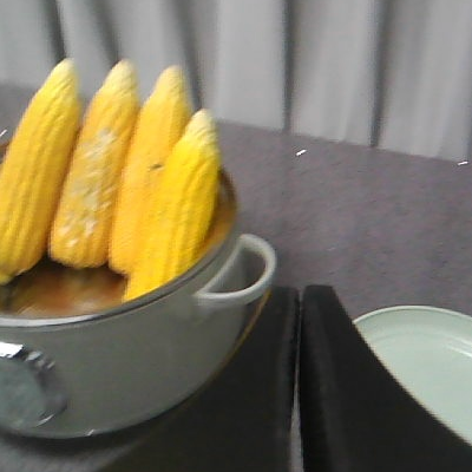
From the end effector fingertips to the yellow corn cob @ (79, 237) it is 38.5 centimeters.
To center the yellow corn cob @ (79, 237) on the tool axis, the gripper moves 17.1 centimeters to the left and 13.7 centimeters down.
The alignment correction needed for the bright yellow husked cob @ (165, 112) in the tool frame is 10.4 centimeters to the left and 4.6 centimeters down.
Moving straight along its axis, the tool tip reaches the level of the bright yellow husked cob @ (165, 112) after 36.3 centimeters.
